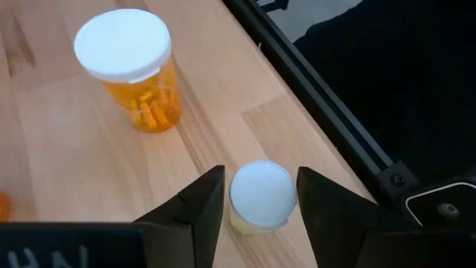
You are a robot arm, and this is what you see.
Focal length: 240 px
Query: If your eyes travel up the frame, which of the orange bottle at pixel (127,71) or the small pale bottle at pixel (259,195) is the final one they meet?
Result: The orange bottle.
Query: To drag a cursor across this photo from the orange bottle at pixel (127,71) to the small pale bottle at pixel (259,195), which way would you move the mouse, right or left?
Result: Right.
Query: Would choosing the small pale bottle at pixel (259,195) be an error if the request was for whichever of the small pale bottle at pixel (259,195) and the orange bottle at pixel (127,71) is further right in the image?
Result: No.
